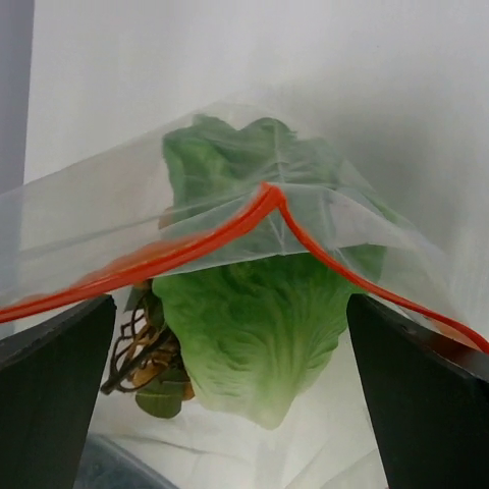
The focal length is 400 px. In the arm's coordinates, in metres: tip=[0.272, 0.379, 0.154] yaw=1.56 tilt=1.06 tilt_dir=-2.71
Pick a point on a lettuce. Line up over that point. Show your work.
Lettuce: at (251, 316)
Spot straight below the gripper: (290, 295)
Offset right in the picture ~ -0.017 m
Offset up in the picture ~ -0.010 m
Picture right, in the arm's axes = (cos(yaw), sin(yaw)) = (cos(1.56), sin(1.56)) = (0.011, 1.000)
Picture up, in the arm's axes = (-sin(yaw), cos(yaw)) = (-1.000, 0.011)
Move = offset right * picture right + offset up * picture up = -0.017 * (0.011, 1.000) + (-0.010) * (-1.000, 0.011) = (0.010, -0.017) m
New position = tip + move = (0.272, 0.379) + (0.010, -0.017) = (0.282, 0.362) m
Distance to move = sqrt(0.010**2 + (-0.017)**2) = 0.01972 m
Lined up to begin with (within 0.02 m)? 0.01972 < 0.02, so yes
